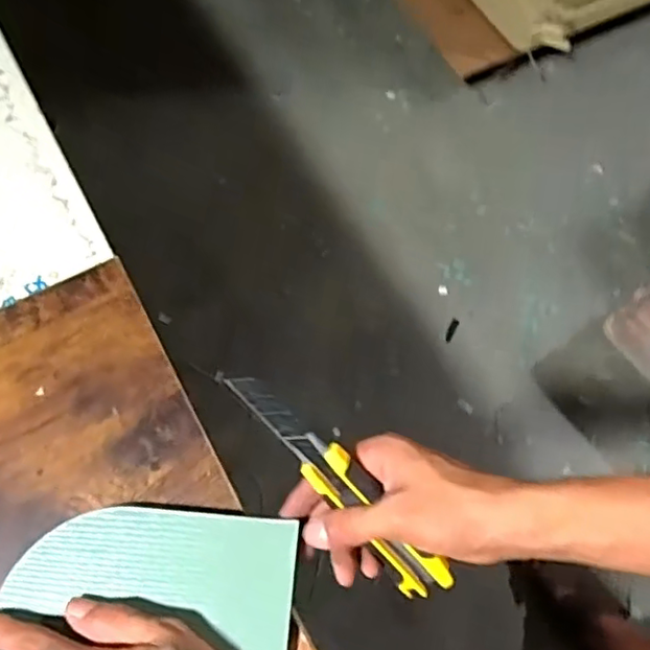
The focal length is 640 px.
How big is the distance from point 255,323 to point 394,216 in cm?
39.2

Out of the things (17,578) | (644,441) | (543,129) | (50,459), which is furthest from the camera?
(543,129)

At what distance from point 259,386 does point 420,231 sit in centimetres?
49.8

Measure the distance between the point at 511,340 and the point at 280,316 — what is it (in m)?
0.481

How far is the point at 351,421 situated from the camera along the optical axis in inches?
50.92

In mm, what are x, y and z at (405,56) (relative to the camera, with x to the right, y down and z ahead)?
(222, -734, 1753)

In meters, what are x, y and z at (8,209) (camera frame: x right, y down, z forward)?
(-0.249, -0.091, 0.504)

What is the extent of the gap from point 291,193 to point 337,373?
15.90 inches

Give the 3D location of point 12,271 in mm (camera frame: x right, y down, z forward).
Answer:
(-235, -40, 481)

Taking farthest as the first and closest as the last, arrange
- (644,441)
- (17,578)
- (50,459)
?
(644,441), (50,459), (17,578)

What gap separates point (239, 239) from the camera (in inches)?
53.90

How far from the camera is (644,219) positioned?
145.4 centimetres

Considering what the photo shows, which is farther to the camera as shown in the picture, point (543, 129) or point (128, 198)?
point (543, 129)

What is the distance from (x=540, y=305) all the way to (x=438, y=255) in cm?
26.5

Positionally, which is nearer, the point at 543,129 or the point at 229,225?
the point at 229,225

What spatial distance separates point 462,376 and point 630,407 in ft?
1.111

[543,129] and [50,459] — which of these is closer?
[50,459]

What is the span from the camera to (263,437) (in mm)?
1210

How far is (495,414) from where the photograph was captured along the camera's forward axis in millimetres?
1293

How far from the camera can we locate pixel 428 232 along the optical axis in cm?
141.9

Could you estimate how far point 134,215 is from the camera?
4.289ft

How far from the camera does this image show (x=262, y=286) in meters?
1.350

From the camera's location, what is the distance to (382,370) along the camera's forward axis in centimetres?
132.6
